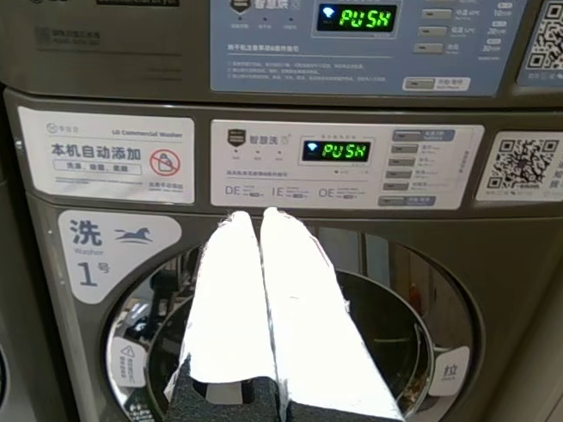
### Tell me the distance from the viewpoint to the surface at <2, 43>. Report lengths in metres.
roughly 0.536 m

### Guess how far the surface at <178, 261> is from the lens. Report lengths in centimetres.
roughly 68.0 cm

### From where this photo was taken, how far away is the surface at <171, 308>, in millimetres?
roughly 729 mm

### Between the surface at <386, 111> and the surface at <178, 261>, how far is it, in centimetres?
roughly 29.7 cm

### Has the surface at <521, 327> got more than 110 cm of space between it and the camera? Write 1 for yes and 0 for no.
0

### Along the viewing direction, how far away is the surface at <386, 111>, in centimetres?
roughly 58.5 cm

